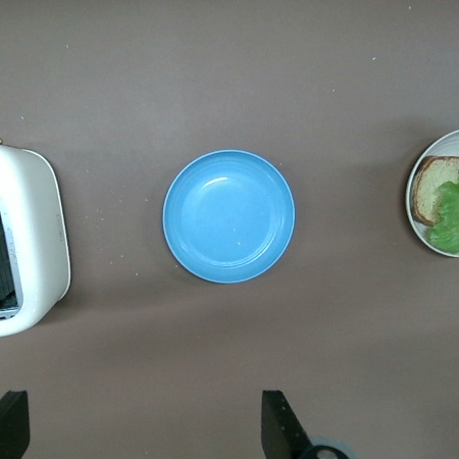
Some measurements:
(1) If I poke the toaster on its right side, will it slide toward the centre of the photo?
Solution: no
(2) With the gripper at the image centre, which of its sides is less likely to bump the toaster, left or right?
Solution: right
